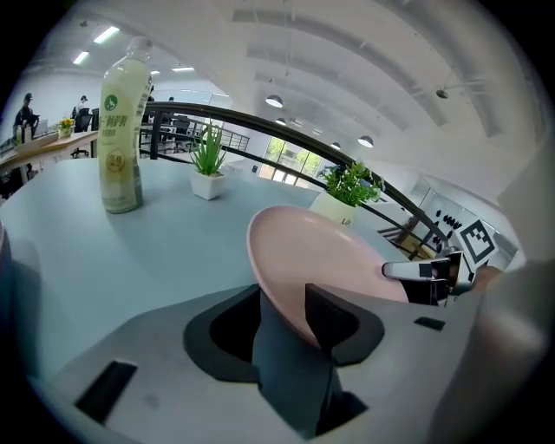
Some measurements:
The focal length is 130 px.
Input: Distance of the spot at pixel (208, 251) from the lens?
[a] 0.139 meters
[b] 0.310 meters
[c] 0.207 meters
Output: a
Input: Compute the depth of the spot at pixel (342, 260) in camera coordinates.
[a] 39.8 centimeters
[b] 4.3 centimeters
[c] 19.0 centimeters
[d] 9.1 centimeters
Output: c
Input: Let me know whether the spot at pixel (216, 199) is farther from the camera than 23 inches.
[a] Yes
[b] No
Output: b
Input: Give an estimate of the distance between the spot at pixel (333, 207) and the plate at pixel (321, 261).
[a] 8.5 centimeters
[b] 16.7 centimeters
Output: b
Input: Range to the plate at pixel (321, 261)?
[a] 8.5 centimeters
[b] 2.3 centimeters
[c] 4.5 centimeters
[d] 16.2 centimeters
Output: d
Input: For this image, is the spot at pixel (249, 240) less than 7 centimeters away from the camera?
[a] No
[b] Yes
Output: a
